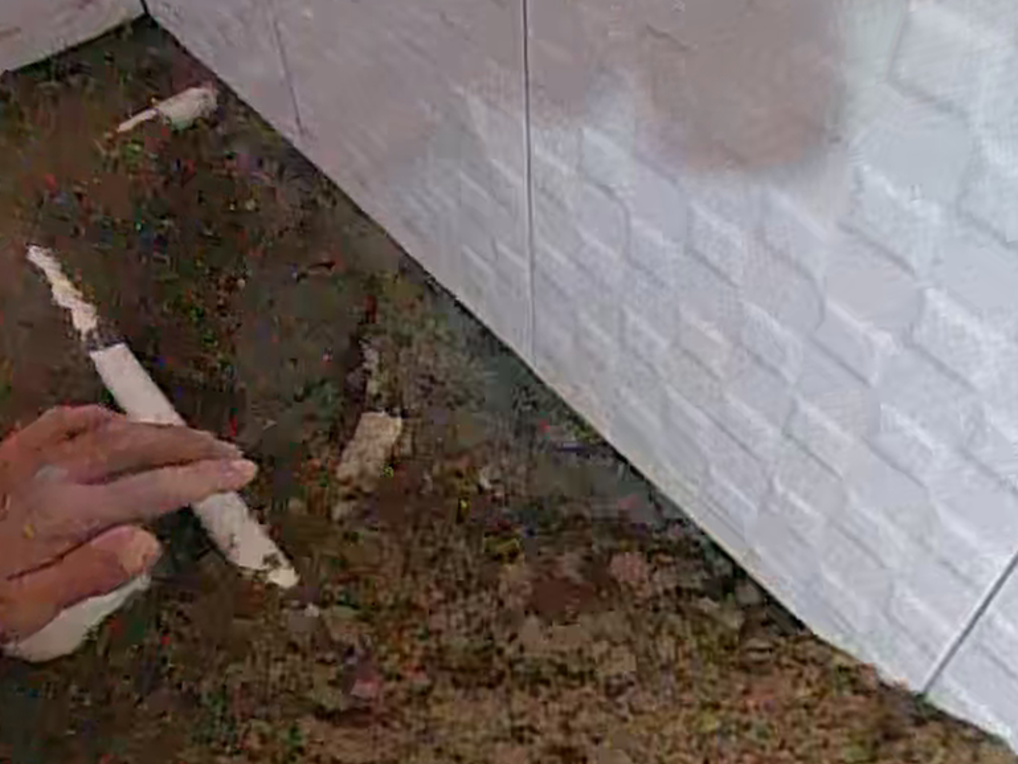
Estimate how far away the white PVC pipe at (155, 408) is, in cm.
65.9
